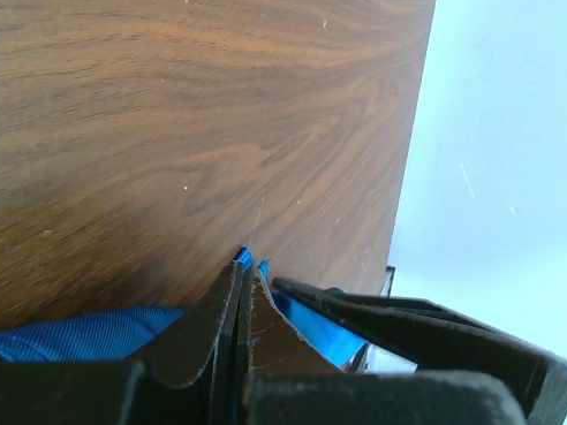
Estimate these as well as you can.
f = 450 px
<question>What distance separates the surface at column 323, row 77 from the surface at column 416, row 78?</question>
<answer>~38.5 cm</answer>
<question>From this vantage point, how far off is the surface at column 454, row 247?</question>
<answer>~76.7 cm</answer>
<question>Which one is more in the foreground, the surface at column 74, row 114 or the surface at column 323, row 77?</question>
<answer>the surface at column 74, row 114</answer>
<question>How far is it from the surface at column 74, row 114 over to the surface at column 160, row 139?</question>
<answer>~3.3 cm</answer>
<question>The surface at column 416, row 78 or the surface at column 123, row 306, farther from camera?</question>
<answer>the surface at column 416, row 78</answer>
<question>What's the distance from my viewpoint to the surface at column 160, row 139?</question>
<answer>~13.1 cm</answer>
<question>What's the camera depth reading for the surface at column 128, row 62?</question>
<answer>~11.2 cm</answer>
